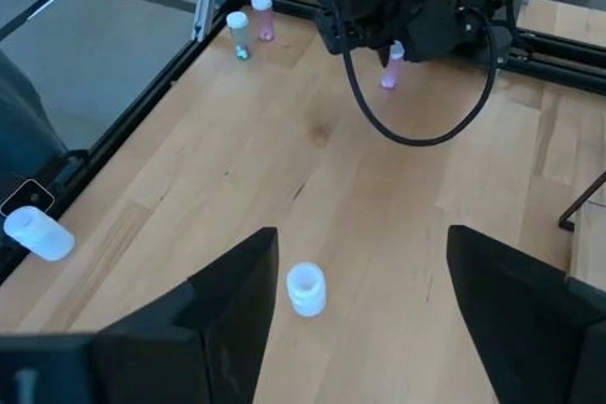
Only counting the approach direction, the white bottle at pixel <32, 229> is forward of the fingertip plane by 23.6cm.
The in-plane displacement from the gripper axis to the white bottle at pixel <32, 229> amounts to 29.2cm to the left and 12.3cm down.
